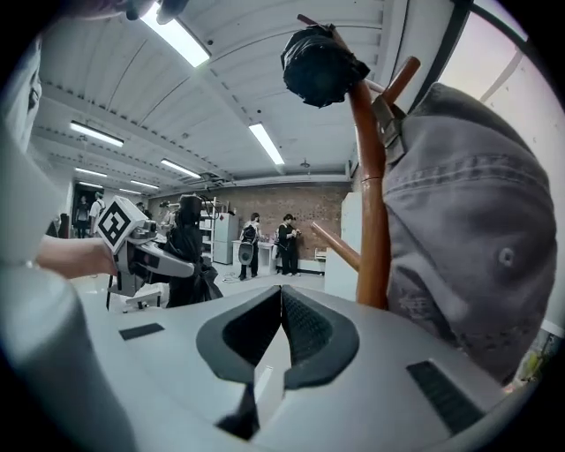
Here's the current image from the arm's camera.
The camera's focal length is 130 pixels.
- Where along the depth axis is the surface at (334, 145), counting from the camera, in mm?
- 2434 millimeters
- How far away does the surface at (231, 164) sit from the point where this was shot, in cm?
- 353 centimeters
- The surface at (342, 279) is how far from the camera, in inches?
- 91 inches
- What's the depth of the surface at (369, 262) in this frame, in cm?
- 10 centimeters
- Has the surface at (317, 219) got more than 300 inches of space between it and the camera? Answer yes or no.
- no
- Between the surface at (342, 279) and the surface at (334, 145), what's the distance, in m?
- 2.65 meters
